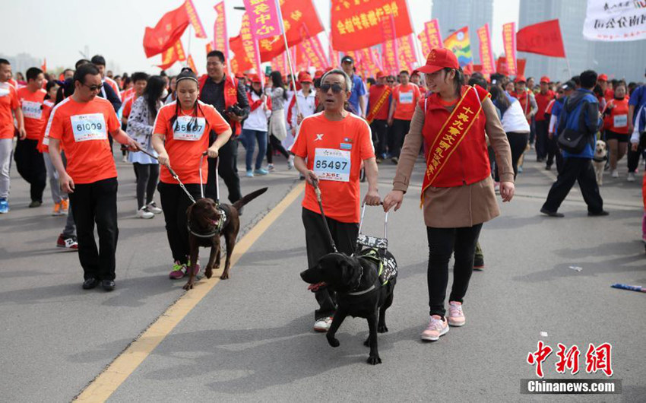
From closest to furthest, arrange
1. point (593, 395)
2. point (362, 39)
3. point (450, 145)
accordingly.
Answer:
1. point (593, 395)
2. point (450, 145)
3. point (362, 39)

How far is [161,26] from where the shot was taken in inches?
779

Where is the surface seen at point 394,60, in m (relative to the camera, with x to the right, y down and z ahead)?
(2.45, -4.81, 22.23)

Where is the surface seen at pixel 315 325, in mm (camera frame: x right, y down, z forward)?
(-53, 905, 4777)

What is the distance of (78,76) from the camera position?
5.62m

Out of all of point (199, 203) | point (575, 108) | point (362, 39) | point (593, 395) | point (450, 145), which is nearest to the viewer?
point (593, 395)

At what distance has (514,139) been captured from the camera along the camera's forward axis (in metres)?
10.3

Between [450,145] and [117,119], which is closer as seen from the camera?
[450,145]

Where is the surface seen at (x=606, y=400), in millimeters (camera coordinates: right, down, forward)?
(1608, 1129, 3705)

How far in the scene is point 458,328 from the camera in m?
4.88

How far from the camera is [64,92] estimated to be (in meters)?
7.49

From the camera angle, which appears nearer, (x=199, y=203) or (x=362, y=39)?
(x=199, y=203)

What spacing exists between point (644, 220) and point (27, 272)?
6.85 metres

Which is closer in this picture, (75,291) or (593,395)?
(593,395)

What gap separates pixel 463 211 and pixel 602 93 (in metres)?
10.9

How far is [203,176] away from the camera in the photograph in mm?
6301

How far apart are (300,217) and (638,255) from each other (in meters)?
4.23

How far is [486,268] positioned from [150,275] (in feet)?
11.0

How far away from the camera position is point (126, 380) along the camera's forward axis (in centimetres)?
390

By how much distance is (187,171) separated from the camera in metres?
6.15

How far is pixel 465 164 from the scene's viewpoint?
4586 millimetres

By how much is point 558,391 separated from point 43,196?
9422 millimetres

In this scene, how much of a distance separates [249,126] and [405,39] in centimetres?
1301
